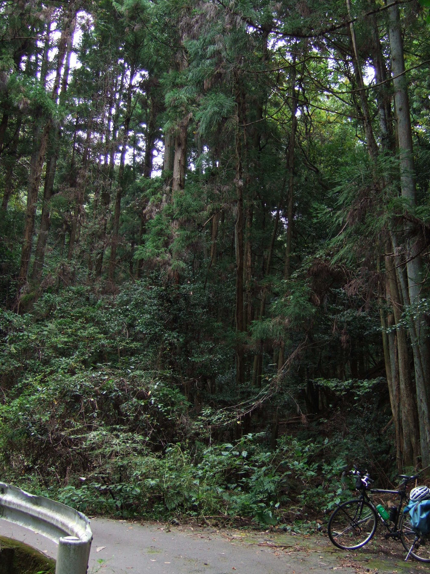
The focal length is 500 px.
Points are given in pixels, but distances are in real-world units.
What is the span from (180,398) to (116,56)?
19.5 m

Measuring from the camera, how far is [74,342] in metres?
14.4

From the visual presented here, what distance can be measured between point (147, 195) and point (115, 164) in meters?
11.1

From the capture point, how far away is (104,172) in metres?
23.8

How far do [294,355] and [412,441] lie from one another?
3778 mm

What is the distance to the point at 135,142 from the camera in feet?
101

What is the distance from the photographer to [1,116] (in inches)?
835

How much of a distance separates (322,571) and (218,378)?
14.1 metres

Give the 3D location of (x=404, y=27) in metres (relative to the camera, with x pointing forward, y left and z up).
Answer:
(11.94, -4.64, 6.36)

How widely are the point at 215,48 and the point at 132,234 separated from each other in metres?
16.6

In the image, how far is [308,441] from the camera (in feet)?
35.2

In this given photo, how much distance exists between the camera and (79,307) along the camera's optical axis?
16912 millimetres

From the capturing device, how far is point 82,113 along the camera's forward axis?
23639 millimetres

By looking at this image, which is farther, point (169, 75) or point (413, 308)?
point (169, 75)

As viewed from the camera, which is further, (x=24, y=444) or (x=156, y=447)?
(x=156, y=447)

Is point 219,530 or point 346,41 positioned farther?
point 346,41

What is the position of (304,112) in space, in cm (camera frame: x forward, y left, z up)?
(1835, -334, 652)

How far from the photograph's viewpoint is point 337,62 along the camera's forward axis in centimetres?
1636

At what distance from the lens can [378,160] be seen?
8516 millimetres

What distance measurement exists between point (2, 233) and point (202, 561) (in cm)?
1870

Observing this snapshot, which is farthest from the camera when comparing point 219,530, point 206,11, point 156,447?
point 206,11

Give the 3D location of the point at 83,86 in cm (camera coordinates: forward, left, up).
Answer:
(2419, 641, 974)

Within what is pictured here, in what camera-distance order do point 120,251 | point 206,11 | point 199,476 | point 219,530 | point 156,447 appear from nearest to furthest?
point 219,530 → point 199,476 → point 156,447 → point 206,11 → point 120,251
